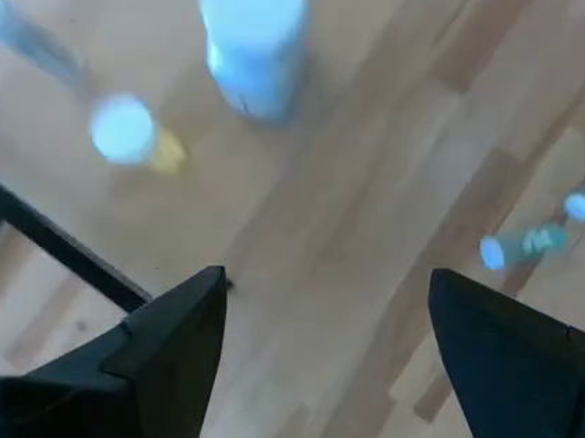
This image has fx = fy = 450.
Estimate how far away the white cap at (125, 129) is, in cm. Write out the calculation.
True size ≈ 2.7 cm
Edge pixels: (91, 129), (154, 129)
Size in the image = 154 - 91 = 63 px
Depth = focal length × true size / size in the image = 450 × 2.7 / 63 = 19.3 cm
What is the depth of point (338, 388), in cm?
38.2
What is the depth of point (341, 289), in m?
0.387
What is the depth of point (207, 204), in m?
0.395
